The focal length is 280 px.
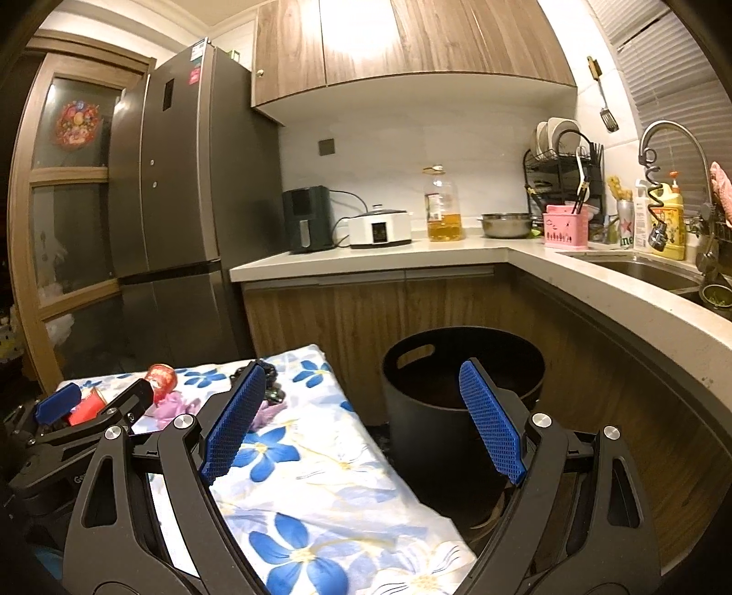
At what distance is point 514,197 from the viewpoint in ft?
4.088

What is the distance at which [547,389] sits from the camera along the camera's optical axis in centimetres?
54.1

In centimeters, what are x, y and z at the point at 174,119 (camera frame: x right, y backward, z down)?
(-72.5, -73.4, -66.3)

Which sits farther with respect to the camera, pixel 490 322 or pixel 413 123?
pixel 413 123

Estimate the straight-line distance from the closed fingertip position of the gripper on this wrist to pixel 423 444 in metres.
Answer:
0.214

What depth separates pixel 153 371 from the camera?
0.372 meters

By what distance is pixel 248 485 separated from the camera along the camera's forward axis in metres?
0.234

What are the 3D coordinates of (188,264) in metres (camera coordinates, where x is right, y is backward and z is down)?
(-0.633, -0.866, -0.098)

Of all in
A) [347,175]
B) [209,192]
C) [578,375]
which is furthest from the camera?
[347,175]

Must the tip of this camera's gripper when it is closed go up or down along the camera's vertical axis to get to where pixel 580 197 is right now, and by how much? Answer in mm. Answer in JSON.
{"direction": "up", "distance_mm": 305}

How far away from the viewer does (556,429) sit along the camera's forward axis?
0.063 meters

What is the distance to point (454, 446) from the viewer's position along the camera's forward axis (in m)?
0.257

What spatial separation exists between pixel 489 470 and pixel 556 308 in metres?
0.424

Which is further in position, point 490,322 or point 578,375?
point 490,322

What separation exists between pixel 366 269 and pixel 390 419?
0.606 meters

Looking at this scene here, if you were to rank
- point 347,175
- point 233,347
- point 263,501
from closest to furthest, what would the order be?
point 263,501 < point 233,347 < point 347,175

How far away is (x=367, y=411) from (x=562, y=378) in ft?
2.516

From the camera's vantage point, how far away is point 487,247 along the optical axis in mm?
802

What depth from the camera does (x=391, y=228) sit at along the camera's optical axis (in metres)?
1.092

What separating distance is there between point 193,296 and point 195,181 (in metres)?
0.420

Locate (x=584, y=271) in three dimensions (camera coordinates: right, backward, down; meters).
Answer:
(0.397, -0.381, -0.036)

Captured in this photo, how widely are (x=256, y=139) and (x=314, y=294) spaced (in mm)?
834

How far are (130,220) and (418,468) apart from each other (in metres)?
1.350

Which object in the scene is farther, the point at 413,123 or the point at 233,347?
the point at 413,123

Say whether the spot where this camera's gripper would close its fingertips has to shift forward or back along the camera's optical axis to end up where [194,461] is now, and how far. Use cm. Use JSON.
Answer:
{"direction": "back", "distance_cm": 7.2}

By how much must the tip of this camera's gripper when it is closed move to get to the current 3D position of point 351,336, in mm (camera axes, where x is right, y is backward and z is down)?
(-42, -842, 122)

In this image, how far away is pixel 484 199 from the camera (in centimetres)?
128.2
